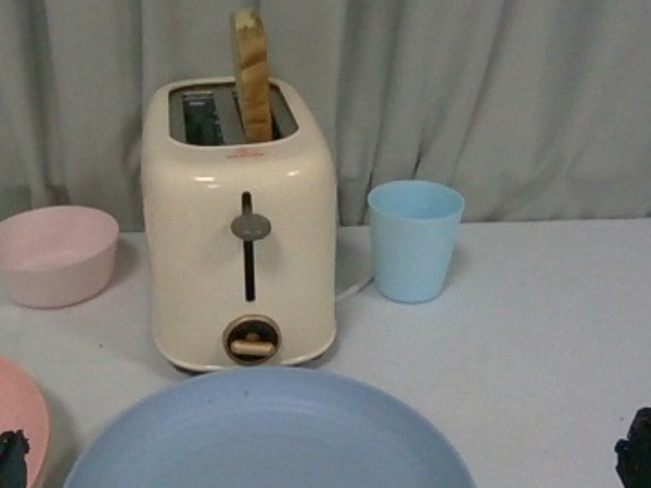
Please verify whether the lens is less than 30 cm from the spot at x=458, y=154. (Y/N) N.
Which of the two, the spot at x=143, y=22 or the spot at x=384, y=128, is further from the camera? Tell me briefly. That would be the spot at x=384, y=128.
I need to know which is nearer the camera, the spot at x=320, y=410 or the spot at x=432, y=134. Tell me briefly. The spot at x=320, y=410 is the nearer one.
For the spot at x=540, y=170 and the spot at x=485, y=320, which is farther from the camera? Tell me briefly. That would be the spot at x=540, y=170.
